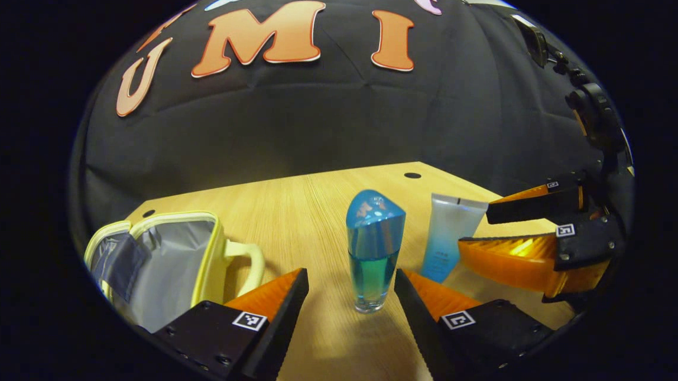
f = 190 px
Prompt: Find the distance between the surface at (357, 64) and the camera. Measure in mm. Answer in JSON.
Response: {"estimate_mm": 449}

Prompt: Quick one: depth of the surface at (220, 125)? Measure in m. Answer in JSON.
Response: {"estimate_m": 0.436}

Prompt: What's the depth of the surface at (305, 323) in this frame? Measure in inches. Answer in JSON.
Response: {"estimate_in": 5.9}

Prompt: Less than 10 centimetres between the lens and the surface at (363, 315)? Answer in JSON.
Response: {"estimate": false}

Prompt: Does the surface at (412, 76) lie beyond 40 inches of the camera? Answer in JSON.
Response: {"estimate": false}

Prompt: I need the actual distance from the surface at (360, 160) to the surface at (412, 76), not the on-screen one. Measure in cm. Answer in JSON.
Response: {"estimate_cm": 39.8}

